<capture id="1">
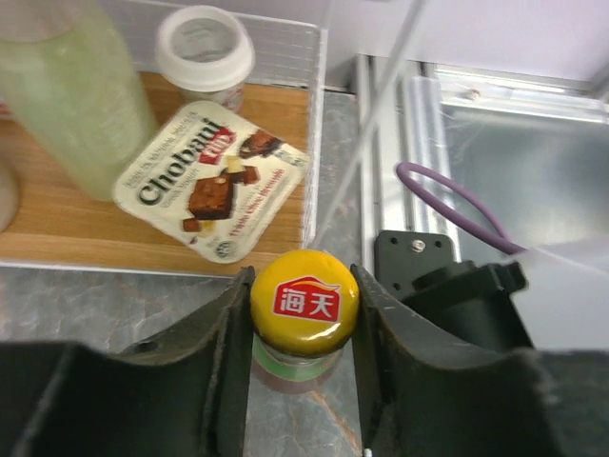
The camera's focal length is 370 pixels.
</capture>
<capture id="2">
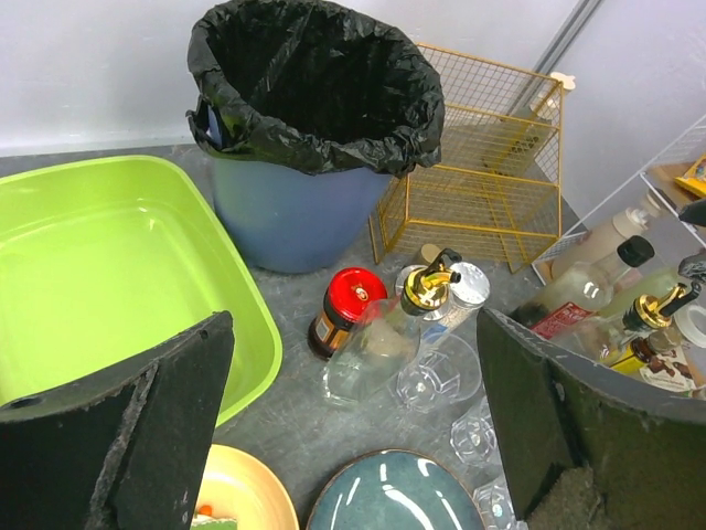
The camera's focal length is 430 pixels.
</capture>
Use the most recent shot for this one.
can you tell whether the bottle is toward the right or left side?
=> Right
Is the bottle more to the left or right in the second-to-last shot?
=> Left
